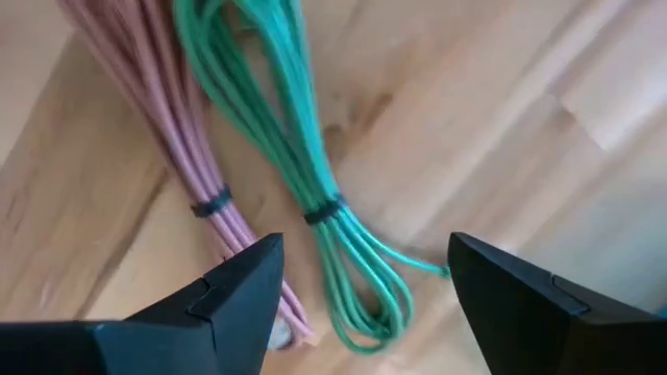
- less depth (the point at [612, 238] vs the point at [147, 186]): the point at [147, 186]
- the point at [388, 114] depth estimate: 0.120 m
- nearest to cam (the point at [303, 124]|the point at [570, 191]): the point at [303, 124]
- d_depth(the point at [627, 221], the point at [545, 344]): 0.093 m
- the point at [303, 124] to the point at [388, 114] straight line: 0.031 m
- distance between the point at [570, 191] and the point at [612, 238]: 0.041 m
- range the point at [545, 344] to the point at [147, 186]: 0.122 m
